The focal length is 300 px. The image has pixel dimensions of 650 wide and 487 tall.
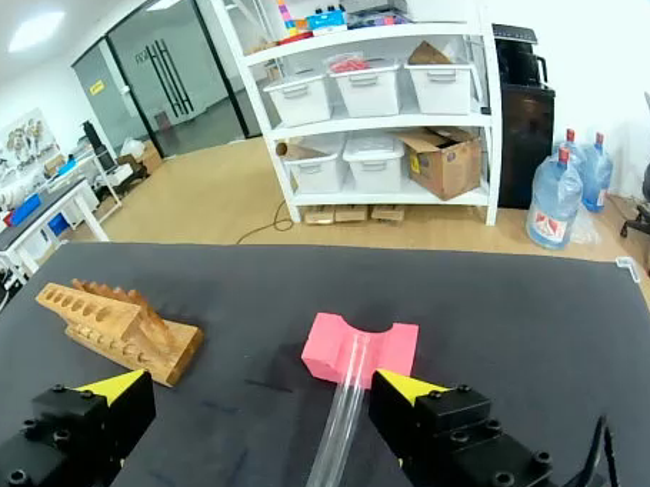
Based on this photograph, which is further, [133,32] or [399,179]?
[133,32]

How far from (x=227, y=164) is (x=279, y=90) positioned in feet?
5.98

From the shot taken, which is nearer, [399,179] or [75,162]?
[399,179]

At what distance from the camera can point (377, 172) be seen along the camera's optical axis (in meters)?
1.47

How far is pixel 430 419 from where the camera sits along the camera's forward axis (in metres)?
0.07

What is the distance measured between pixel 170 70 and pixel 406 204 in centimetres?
323.1

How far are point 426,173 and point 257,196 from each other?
4.184 ft

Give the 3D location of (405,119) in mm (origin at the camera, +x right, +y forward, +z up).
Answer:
(373, 1244, 553)

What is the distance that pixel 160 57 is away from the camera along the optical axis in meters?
2.82

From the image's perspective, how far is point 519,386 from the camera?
0.617 feet

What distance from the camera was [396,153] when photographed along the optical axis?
4.576 feet

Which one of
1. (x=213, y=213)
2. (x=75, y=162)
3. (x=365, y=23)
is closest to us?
(x=365, y=23)

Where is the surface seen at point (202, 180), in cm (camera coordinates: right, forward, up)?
(-118.8, 276.8, 64.1)

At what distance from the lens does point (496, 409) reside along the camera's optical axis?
7.08 inches

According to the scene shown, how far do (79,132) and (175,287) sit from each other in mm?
4887

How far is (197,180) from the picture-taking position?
2799 mm

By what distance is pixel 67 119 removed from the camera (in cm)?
303.6

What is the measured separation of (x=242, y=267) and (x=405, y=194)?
128.3 cm

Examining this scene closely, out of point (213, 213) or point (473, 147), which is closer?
point (473, 147)

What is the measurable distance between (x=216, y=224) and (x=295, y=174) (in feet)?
2.51

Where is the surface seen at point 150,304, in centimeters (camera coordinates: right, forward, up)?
(-22.4, 33.9, -7.8)

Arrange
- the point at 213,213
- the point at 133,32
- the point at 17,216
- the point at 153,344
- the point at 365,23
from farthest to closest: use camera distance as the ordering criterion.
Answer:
the point at 133,32
the point at 213,213
the point at 17,216
the point at 365,23
the point at 153,344

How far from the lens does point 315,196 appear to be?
167.5 cm
